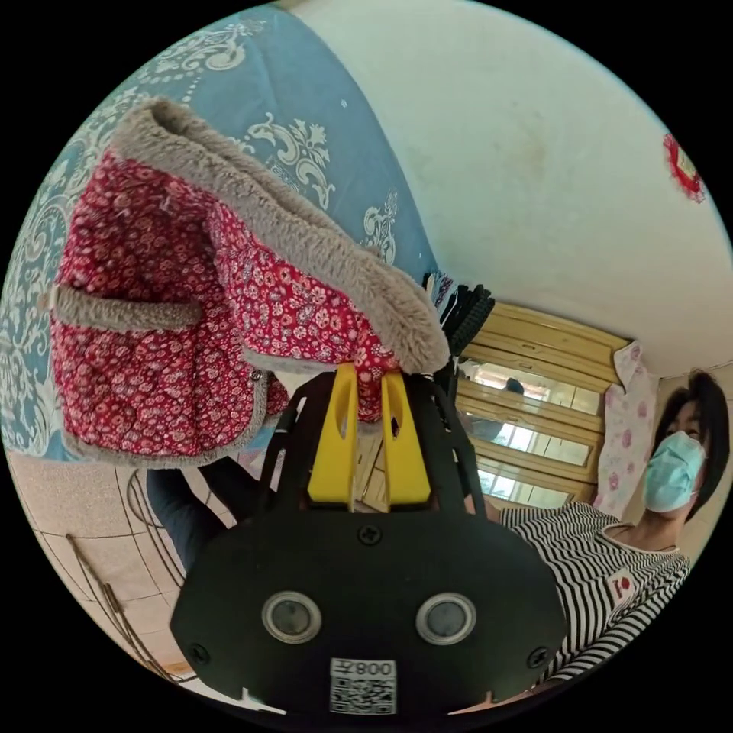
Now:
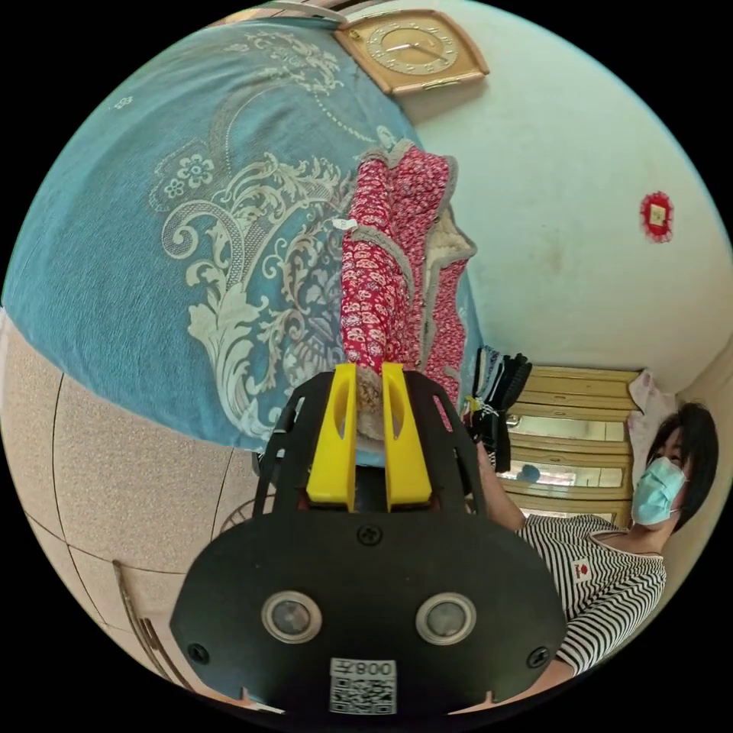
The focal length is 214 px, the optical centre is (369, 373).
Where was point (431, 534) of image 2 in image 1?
on the gripper
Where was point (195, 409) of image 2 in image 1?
out of view
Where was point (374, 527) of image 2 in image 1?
on the gripper
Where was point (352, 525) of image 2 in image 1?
on the gripper
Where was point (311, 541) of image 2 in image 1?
on the gripper
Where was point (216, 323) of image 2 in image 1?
out of view
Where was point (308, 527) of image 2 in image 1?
on the gripper
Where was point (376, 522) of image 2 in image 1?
on the gripper
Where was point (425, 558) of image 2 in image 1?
on the gripper
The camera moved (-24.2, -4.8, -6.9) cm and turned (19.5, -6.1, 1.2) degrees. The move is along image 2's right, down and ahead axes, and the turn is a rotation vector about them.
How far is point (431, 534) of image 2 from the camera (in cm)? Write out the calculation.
Match in image 1: it moves with the camera, so can't triangulate
Estimated depth: about 4.6 cm
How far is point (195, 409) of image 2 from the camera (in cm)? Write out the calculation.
Match in image 1: out of view, so can't triangulate
Estimated depth: about 15.1 cm
